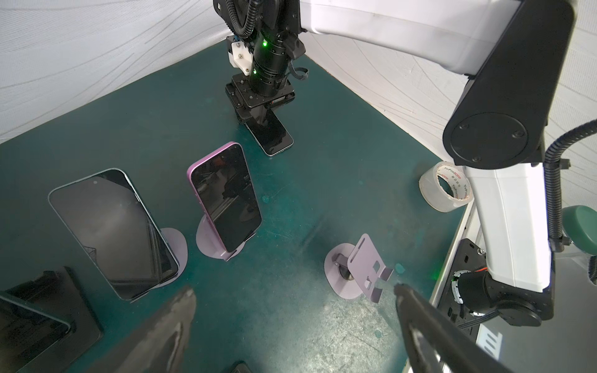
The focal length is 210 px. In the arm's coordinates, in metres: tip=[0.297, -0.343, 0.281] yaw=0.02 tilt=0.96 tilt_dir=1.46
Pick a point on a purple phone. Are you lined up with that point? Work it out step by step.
Purple phone: at (218, 175)
Spot straight below the gripper: (261, 298)
Error right in the picture ~ -0.065 m
Error up in the picture ~ 0.119 m
Picture right, in the arm's axes = (cos(yaw), sin(yaw)) = (cos(0.02), sin(0.02)) = (1.000, 0.020)
Picture up, in the arm's axes = (-sin(yaw), cos(yaw)) = (-0.020, 1.000)
Move = error right * picture right + error up * picture up = -0.065 * (1.000, 0.020) + 0.119 * (-0.020, 1.000) = (-0.067, 0.118) m
Target = tip + move = (0.297, -0.343) + (-0.067, 0.118) = (0.230, -0.225) m
Distance to move = sqrt((-0.067)**2 + 0.118**2) = 0.136 m
Lined up (within 0.02 m)? 0.136 >= 0.02, so no
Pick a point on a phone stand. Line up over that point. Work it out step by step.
Phone stand: at (353, 264)
Spot straight below the gripper: (261, 298)
Error right in the picture ~ 0.120 m
Error up in the picture ~ 0.038 m
Picture right, in the arm's axes = (cos(yaw), sin(yaw)) = (cos(0.02), sin(0.02)) = (1.000, 0.020)
Picture up, in the arm's axes = (-sin(yaw), cos(yaw)) = (-0.020, 1.000)
Move = error right * picture right + error up * picture up = 0.120 * (1.000, 0.020) + 0.038 * (-0.020, 1.000) = (0.119, 0.040) m
Target = tip + move = (0.297, -0.343) + (0.119, 0.040) = (0.416, -0.303) m
Distance to move = sqrt(0.119**2 + 0.040**2) = 0.126 m
Lined up before moving (within 0.02 m)? 0.126 >= 0.02, so no
